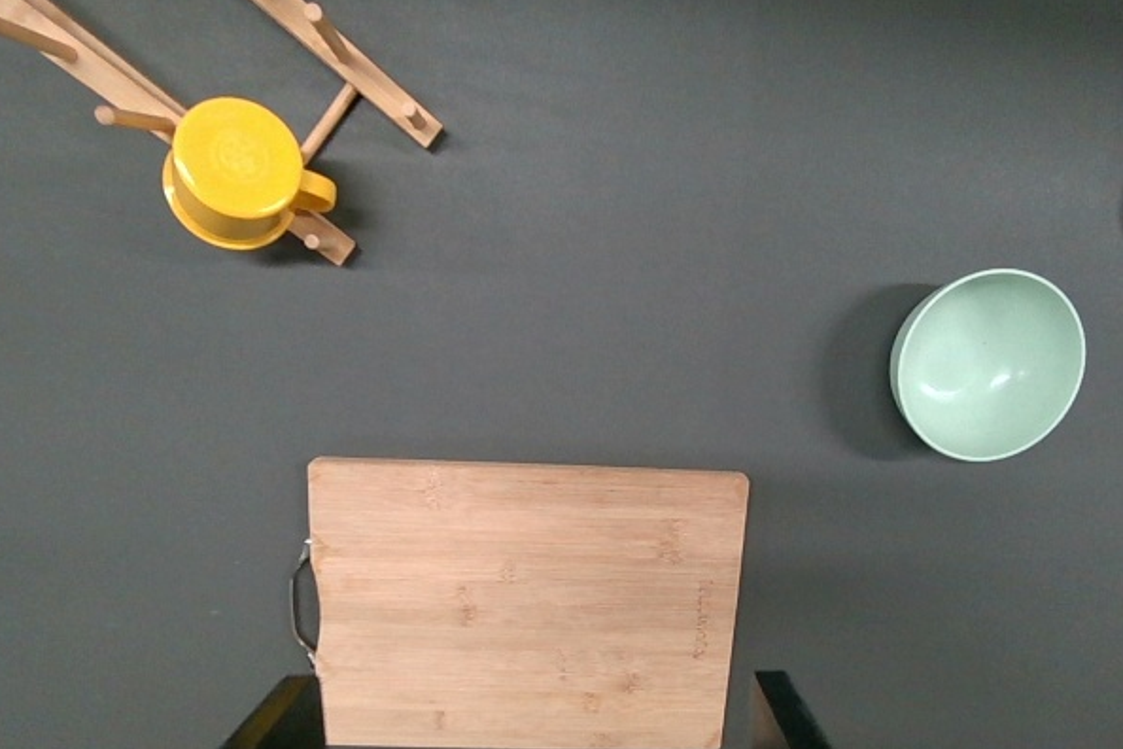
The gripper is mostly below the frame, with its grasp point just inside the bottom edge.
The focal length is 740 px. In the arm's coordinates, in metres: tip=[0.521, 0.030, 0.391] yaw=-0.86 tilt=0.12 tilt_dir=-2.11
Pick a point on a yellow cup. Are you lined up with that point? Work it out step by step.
Yellow cup: at (237, 184)
Where the gripper would land: (552, 421)
Error right in the image: about -0.171 m
Error up in the image: about 0.158 m
Image right, in the arm's axes = (cos(yaw), sin(yaw)) = (cos(-0.86), sin(-0.86)) = (0.652, -0.758)
Image up, in the arm's axes = (-sin(yaw), cos(yaw)) = (0.758, 0.652)
Move = error right * image right + error up * image up = -0.171 * (0.652, -0.758) + 0.158 * (0.758, 0.652) = (0.008, 0.233) m
Goal = tip + move = (0.521, 0.030) + (0.008, 0.233) = (0.529, 0.263) m
Length of the move = sqrt(0.008^2 + 0.233^2) = 0.233 m
Lined up (within 0.02 m)? 0.233 >= 0.02, so no
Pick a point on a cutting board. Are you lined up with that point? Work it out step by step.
Cutting board: at (524, 606)
Where the gripper would land: (552, 421)
Error right in the image: about -0.025 m
Error up in the image: about -0.144 m
Image right, in the arm's axes = (cos(yaw), sin(yaw)) = (cos(-0.86), sin(-0.86)) = (0.652, -0.758)
Image up, in the arm's axes = (-sin(yaw), cos(yaw)) = (0.758, 0.652)
Move = error right * image right + error up * image up = -0.025 * (0.652, -0.758) + (-0.144) * (0.758, 0.652) = (-0.125, -0.075) m
Goal = tip + move = (0.521, 0.030) + (-0.125, -0.075) = (0.396, -0.045) m
Length of the move = sqrt((-0.125)^2 + (-0.075)^2) = 0.146 m
Lined up (within 0.02 m)? 0.146 >= 0.02, so no
